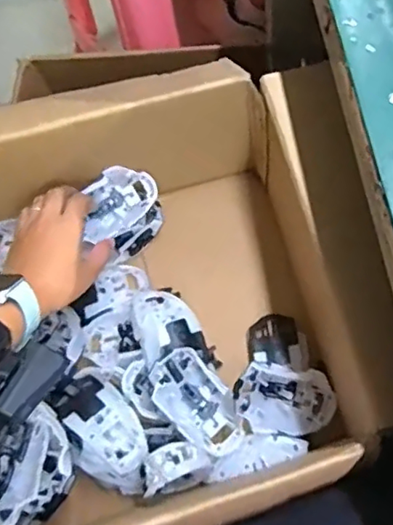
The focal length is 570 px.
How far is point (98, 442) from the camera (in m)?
0.556
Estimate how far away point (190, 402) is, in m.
0.581
